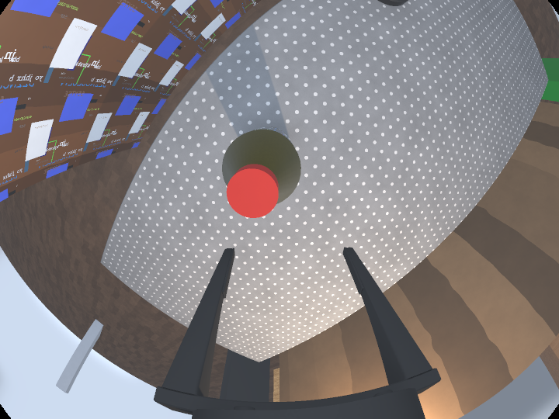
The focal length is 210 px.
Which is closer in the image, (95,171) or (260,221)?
(260,221)

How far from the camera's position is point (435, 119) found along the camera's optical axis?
28.1cm

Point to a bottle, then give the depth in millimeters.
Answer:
[257,180], 116 millimeters

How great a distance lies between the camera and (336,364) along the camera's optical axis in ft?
1.557

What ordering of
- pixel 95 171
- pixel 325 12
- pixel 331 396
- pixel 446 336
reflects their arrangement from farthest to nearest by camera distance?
1. pixel 95 171
2. pixel 331 396
3. pixel 446 336
4. pixel 325 12

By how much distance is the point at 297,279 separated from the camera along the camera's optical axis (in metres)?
0.411

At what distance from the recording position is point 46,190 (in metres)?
0.970

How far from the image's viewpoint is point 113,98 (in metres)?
0.479

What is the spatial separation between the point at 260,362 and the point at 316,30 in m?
1.996

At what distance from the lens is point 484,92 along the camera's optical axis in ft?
0.801

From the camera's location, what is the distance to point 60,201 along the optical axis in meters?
1.010

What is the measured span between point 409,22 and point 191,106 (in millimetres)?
400

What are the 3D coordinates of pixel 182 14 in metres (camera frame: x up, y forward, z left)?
(0.613, 0.412, 0.303)

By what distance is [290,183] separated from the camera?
6.49 inches

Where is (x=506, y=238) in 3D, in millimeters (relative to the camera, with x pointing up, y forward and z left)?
(-71, 297, -552)

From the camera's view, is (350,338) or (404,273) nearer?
(404,273)

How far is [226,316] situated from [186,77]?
0.971m

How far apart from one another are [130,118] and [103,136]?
14.1 cm
